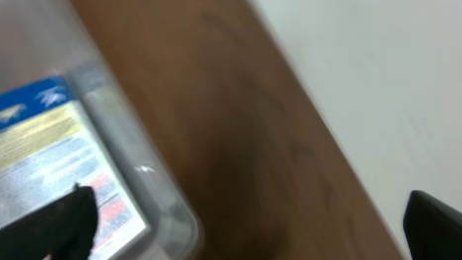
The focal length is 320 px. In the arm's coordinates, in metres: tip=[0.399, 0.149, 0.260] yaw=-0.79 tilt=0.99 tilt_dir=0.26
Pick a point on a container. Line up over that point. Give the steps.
Container: pixel (41, 132)
Where the gripper would land: (76, 220)
Error right in the image ≈ -0.046 m
Error up in the image ≈ 0.068 m
Image right, in the arm's axes = (cos(yaw), sin(yaw)) = (cos(-0.79), sin(-0.79)) = (0.704, -0.710)
Image up, in the arm's axes = (-sin(yaw), cos(yaw)) = (0.710, 0.704)
Move = error right × image right + error up × image up = -0.046 × (0.704, -0.710) + 0.068 × (0.710, 0.704) = (0.016, 0.081) m
Goal = tip + move = (0.399, 0.149) + (0.016, 0.081) = (0.415, 0.230) m
Length of the move = √(0.016² + 0.081²) = 0.083 m
Lined up before the move (within 0.02 m)? 0.083 ≥ 0.02, so no
